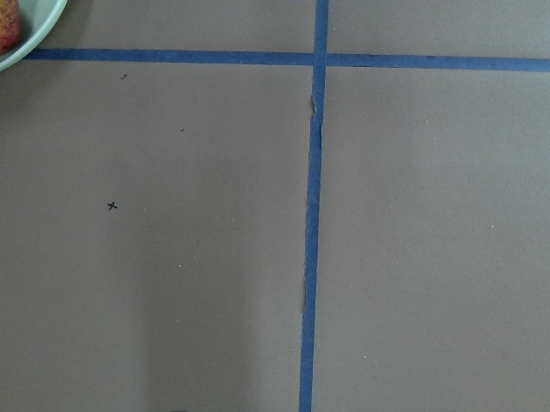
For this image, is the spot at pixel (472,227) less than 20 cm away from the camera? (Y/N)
N
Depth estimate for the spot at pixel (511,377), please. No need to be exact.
32 cm
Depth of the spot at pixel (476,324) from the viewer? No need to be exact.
32 cm
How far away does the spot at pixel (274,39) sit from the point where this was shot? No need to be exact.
32 cm
